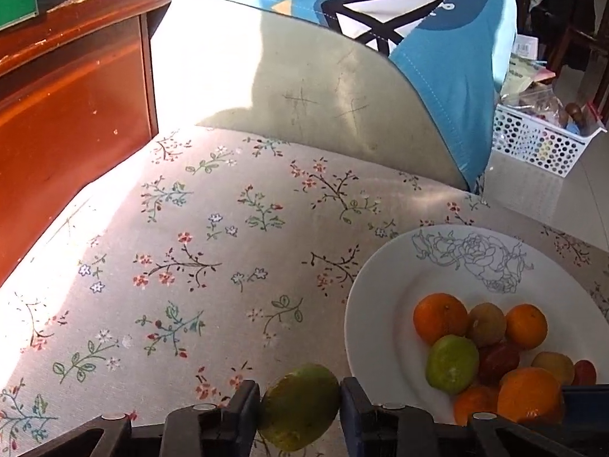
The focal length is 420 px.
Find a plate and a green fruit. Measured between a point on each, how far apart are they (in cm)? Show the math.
Plate: at (464, 262), depth ≈ 28.3 cm
Green fruit: at (300, 405), depth ≈ 13.1 cm
Difference across the image ≈ 13.0 cm
Depth difference = 28.3 − 13.1 = 15.2 cm
Straight-line distance = √(difference across the image² + depth difference²) = √(13.0² + 15.2²) = 20.0 cm
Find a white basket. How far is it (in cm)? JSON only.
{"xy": [527, 138], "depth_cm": 103.1}
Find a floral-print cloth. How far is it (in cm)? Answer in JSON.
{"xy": [207, 264], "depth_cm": 27.5}
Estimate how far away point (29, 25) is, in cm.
17.6
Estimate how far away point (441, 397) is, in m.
0.218
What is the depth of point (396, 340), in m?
0.238
